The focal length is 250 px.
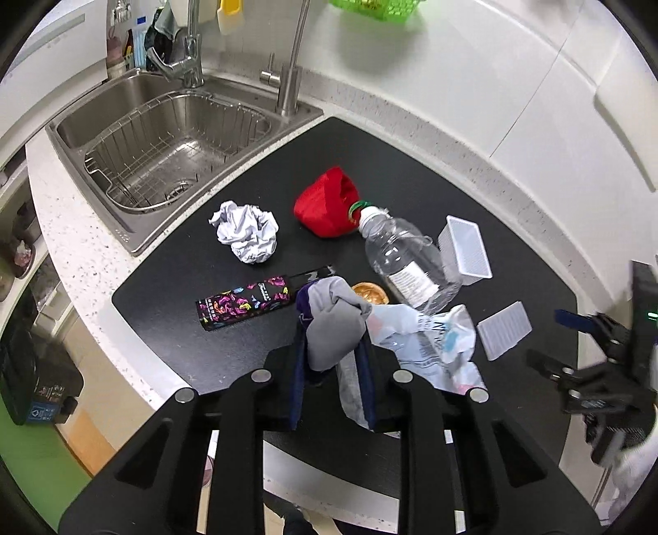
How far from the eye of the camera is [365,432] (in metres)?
0.18

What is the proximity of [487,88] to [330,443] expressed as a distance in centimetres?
51.7

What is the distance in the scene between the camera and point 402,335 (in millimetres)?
186

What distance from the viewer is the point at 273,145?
13.16 inches

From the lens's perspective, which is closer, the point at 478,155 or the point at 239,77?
the point at 478,155

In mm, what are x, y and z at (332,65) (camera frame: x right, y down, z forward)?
(7, -391, 379)

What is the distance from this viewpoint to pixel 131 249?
0.672 ft

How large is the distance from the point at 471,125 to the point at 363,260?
33.0 centimetres

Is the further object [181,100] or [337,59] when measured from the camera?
[181,100]

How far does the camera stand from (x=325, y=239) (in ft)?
0.88

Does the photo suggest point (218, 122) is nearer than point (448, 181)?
No

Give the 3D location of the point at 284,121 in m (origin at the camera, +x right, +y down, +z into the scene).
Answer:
(-0.076, -0.249, 0.379)

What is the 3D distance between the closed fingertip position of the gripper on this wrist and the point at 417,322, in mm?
74

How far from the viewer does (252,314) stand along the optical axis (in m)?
0.20

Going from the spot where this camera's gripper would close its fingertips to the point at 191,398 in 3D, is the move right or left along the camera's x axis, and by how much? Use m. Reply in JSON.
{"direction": "left", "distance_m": 0.042}

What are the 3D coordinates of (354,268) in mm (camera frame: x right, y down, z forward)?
(27, 2, 259)

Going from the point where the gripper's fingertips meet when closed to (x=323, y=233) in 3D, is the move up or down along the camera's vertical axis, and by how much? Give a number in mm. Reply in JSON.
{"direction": "up", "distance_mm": 67}

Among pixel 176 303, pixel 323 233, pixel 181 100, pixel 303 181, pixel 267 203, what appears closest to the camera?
pixel 176 303

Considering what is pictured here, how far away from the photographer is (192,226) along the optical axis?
240 millimetres

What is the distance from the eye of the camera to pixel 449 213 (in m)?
0.34

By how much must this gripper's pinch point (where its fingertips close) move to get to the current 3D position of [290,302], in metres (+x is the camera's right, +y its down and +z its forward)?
(-0.034, -0.002, 0.092)

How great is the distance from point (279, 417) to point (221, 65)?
733mm

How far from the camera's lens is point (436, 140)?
39.1 centimetres

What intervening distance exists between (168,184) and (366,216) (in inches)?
17.69

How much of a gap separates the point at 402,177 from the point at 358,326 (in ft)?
1.04

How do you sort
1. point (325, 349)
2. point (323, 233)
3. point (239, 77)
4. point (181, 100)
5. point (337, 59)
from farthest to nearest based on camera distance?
point (239, 77)
point (181, 100)
point (337, 59)
point (323, 233)
point (325, 349)

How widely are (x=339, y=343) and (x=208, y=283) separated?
0.538 ft
